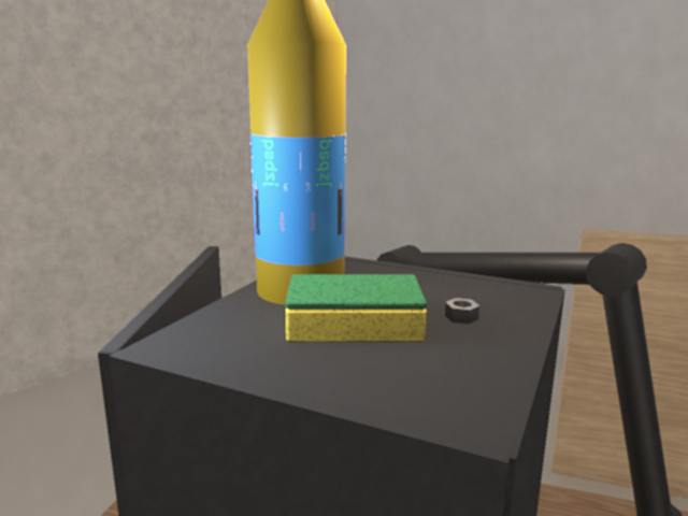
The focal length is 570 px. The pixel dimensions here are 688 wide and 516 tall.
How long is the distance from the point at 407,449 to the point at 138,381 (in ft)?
0.695

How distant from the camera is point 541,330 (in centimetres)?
48.3

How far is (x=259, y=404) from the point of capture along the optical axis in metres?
0.379

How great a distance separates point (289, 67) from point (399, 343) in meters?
0.245

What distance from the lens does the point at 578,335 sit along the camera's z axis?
222.8cm

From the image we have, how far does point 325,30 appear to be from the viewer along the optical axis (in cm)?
48.0

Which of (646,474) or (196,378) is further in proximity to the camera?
(646,474)

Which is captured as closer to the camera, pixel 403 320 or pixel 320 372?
pixel 320 372

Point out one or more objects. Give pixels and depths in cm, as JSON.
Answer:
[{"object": "nut", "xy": [461, 311], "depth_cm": 49.3}, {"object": "sponge", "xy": [355, 309], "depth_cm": 44.9}]

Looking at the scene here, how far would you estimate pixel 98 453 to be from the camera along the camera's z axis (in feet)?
8.320

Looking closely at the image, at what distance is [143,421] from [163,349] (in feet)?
0.183

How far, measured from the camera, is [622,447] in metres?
2.298

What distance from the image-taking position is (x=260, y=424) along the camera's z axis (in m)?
0.383

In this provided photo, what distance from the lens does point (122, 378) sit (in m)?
0.432

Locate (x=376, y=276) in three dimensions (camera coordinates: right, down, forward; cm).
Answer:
(2.9, 1.7, 51.1)

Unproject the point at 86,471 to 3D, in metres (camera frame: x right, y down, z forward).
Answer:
(-1.092, 0.905, 2.415)

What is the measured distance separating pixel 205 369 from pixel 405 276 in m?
0.195

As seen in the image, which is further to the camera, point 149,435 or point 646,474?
point 646,474
